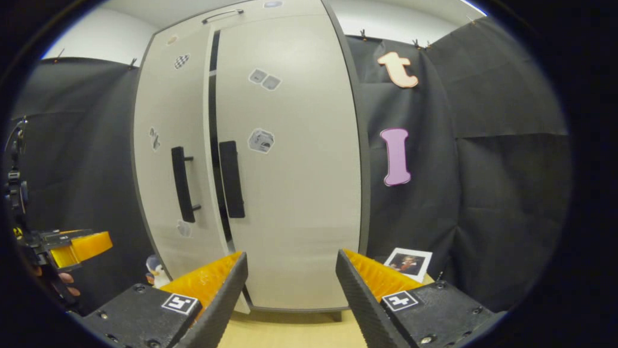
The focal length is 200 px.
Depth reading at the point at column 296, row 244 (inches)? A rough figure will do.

13 inches

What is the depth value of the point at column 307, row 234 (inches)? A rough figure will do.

13 inches

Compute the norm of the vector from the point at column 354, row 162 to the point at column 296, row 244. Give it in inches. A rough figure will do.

8 inches

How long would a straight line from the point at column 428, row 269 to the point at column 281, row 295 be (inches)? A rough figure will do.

41 inches

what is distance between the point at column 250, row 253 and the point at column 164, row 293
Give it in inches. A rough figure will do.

12 inches

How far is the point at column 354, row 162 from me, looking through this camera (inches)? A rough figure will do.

12 inches

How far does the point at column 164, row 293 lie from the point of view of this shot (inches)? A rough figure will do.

2 inches

